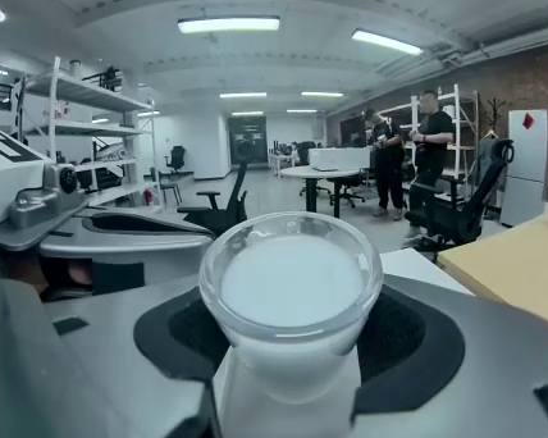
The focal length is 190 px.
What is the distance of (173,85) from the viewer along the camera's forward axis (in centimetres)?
400.0

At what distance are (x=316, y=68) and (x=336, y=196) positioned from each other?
2.818m

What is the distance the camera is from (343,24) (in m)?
1.761

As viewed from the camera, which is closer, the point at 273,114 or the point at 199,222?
the point at 199,222

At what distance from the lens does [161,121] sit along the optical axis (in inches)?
218.23

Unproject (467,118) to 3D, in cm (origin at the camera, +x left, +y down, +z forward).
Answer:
(-319.8, -150.1, 196.4)

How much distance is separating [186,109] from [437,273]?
22.885ft

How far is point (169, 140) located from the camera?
19.106ft

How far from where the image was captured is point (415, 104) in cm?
254.3

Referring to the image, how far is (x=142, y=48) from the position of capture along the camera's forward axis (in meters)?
2.116

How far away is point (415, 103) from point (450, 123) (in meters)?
1.898

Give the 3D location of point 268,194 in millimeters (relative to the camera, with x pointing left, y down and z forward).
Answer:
(131, -537, 4196)

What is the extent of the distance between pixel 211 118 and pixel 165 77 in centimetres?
218.0

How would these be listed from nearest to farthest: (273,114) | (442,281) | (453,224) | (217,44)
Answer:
(442,281) → (453,224) → (217,44) → (273,114)

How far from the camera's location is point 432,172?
1.542 m

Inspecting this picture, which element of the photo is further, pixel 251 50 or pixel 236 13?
pixel 251 50

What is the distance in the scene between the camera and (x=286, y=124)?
535.5cm

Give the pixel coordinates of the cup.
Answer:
(290, 288)
